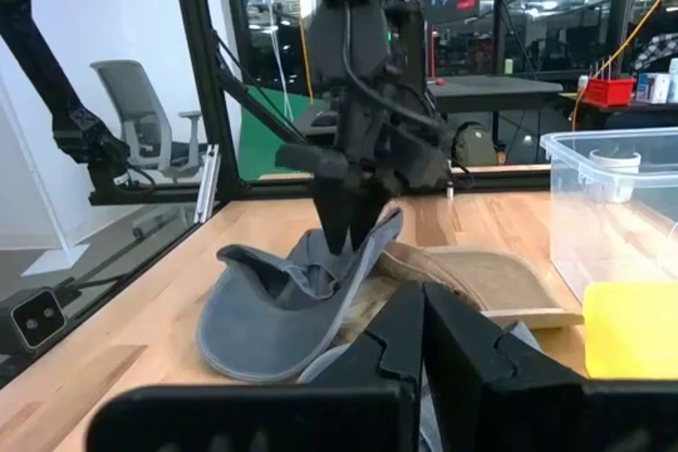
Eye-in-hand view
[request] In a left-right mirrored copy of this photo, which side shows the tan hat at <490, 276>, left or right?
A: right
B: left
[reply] B
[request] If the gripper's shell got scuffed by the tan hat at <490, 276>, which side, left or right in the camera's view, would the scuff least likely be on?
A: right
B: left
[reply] B
